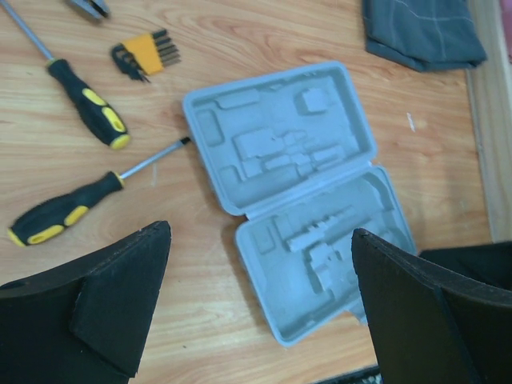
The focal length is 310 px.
**Question:** Would a 0.2 meters advance of the TCP along its approach vector fall short of the screwdriver located at <98, 116>? Return a boolean.
**Answer:** False

**Question:** Camera distance of the case in meters?
**Answer:** Maybe 0.327 meters.

**Question:** You're trying to reach the screwdriver located at <98, 116>. Move left or right?
**Answer:** Left for the screwdriver located at <98, 116>.

**Question:** How far should the hand move laterally to line up with the case in meters?
**Answer:** Around 0.024 meters to the right.

